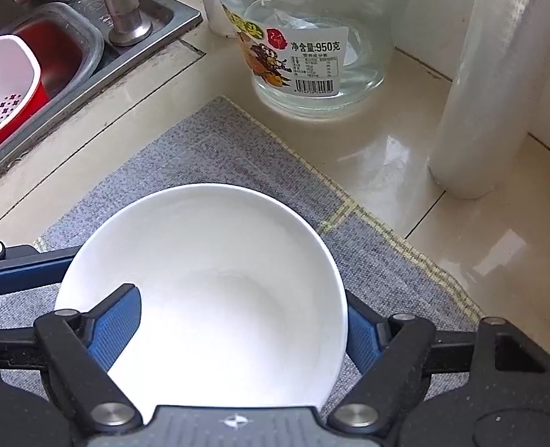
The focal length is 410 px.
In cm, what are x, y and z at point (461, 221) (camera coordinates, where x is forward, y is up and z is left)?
(21.9, 0.0, -10.7)

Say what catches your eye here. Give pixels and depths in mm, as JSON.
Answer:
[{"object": "glossy white ceramic bowl", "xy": [217, 296], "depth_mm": 153}]

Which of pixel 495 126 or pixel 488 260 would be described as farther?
pixel 488 260

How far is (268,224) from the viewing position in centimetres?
14.8

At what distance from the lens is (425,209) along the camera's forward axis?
225 millimetres

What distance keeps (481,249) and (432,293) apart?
0.043m

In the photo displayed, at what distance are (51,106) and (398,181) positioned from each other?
266mm

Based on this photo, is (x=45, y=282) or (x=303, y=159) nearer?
(x=45, y=282)

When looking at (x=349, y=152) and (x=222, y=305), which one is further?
(x=349, y=152)

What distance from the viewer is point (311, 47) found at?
0.198m

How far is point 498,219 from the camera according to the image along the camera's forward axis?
21.7cm

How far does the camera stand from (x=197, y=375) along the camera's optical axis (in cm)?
14.3

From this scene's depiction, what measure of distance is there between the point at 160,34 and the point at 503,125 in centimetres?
26.8

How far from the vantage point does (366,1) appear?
0.596 ft

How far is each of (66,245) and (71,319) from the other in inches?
6.28

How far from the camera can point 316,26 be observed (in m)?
0.189

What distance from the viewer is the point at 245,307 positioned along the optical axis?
0.150m

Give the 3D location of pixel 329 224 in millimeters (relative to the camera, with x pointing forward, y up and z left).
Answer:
(222, -1, -29)
